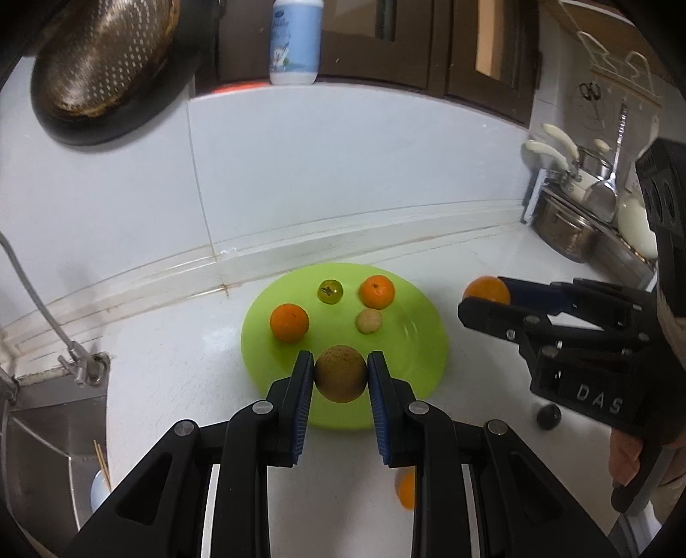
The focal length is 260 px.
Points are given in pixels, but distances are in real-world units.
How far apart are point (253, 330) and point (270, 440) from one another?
0.691 ft

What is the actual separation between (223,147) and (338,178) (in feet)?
0.504

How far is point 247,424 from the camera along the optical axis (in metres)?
0.065

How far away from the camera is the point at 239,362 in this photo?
255 mm

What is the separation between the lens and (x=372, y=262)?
1.287ft

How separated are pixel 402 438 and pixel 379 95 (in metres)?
0.352

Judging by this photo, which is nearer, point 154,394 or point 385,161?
point 154,394

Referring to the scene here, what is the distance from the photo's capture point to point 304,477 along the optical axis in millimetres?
175

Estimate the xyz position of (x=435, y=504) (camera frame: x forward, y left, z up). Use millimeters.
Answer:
(39, -20, -44)

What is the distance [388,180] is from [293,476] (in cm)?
37.9

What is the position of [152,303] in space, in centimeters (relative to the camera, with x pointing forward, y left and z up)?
(29.6, 25.7, -1.6)

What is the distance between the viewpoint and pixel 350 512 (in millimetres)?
154

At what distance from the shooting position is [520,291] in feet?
0.444

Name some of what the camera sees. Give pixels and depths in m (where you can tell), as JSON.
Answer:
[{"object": "small orange fruit", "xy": [406, 494], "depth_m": 0.148}, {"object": "green plate", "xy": [412, 361], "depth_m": 0.255}, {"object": "dark pan", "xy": [103, 73]}, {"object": "small tan fruit", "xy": [369, 321], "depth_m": 0.276}, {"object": "brownish round fruit", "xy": [341, 374], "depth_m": 0.109}, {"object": "small green fruit", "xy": [329, 291], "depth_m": 0.304}]

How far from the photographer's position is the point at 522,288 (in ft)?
0.440

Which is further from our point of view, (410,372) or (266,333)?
(266,333)

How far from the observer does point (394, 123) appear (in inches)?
11.72

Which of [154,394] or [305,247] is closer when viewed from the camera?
[154,394]
